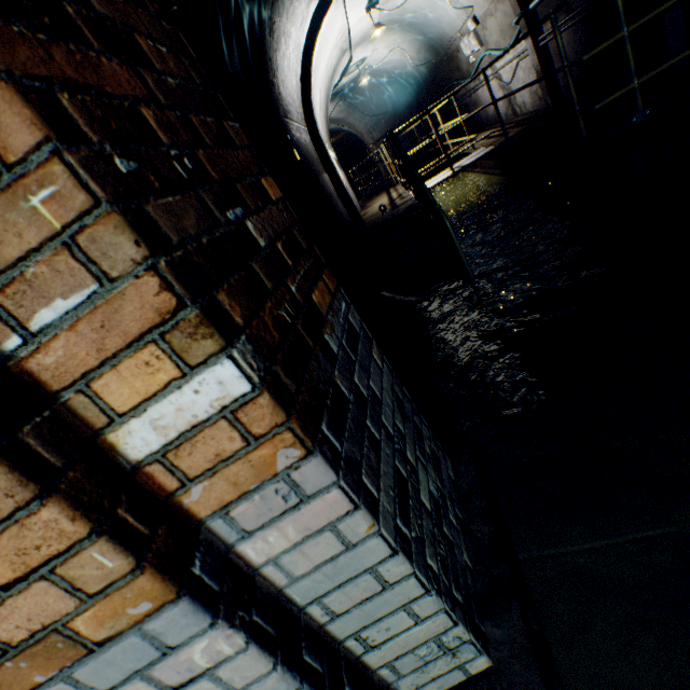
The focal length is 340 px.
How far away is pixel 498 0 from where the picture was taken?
22.3 ft

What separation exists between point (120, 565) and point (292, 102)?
726cm

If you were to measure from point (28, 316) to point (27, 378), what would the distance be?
108mm

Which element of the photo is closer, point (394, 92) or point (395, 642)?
point (395, 642)

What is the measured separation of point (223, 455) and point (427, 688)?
107 cm

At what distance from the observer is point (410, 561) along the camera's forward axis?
2.96 ft

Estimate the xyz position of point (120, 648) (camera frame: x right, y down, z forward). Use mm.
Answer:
(-394, 531, 604)

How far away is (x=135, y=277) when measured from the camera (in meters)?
0.55

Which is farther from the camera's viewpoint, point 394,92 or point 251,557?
point 394,92

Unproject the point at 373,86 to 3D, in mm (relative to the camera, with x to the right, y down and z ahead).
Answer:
(1130, -10215, 13648)

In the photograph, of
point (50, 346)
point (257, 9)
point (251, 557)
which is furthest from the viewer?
point (257, 9)

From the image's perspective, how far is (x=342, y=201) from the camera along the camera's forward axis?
25.2ft

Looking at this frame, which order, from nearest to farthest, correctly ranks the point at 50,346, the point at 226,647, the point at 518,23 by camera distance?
1. the point at 50,346
2. the point at 226,647
3. the point at 518,23

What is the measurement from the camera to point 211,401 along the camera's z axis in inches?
25.4

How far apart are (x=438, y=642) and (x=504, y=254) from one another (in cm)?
490

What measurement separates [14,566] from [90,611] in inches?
5.5

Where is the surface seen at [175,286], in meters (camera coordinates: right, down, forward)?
(-0.28, -0.10, 0.56)

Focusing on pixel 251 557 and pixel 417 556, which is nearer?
pixel 251 557

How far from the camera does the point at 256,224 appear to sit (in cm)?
95

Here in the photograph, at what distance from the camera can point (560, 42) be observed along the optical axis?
140 inches

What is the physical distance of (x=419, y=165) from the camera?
44.4 ft

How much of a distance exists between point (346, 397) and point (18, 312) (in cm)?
72

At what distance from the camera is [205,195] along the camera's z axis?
0.78m
